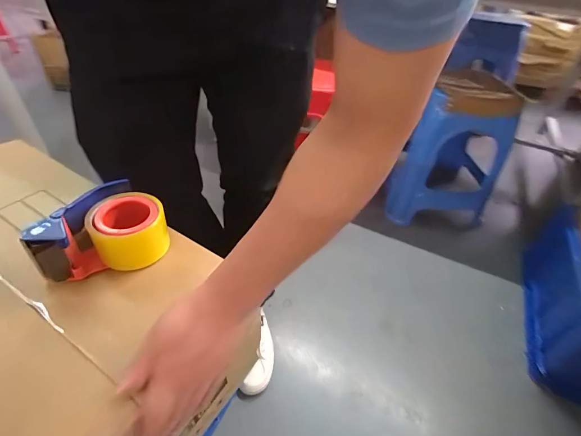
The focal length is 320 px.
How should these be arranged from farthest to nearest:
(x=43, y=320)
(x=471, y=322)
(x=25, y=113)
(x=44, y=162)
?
1. (x=471, y=322)
2. (x=25, y=113)
3. (x=44, y=162)
4. (x=43, y=320)

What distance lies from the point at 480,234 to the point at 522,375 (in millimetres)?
657

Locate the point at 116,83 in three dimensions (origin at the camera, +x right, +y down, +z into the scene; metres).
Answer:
(-0.245, -0.189, 0.454)

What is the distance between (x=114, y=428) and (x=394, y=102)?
0.358 metres

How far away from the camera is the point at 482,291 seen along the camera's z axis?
1.046 m

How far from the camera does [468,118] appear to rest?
1.248m

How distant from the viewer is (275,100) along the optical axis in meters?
0.510

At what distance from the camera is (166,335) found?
12.43 inches

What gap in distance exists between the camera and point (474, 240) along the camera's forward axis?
4.663 feet

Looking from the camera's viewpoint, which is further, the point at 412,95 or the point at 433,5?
the point at 412,95

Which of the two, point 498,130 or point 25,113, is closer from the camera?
point 25,113

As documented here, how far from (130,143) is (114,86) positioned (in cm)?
7.9

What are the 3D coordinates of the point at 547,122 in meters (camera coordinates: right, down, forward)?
(1.535, -0.572, 1.932)

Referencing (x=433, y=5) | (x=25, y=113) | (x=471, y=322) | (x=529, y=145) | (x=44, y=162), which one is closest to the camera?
(x=433, y=5)

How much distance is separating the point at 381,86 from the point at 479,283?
1.052 m

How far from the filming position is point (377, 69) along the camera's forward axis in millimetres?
228

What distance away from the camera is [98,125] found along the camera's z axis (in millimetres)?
474

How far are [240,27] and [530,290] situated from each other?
3.877ft

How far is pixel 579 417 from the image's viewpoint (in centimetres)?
84.1

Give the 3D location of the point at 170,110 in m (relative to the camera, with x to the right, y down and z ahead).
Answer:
(-0.182, -0.163, 0.492)

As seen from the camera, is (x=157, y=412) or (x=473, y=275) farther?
(x=473, y=275)

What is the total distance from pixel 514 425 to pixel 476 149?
3.289 ft

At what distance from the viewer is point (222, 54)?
47.6cm
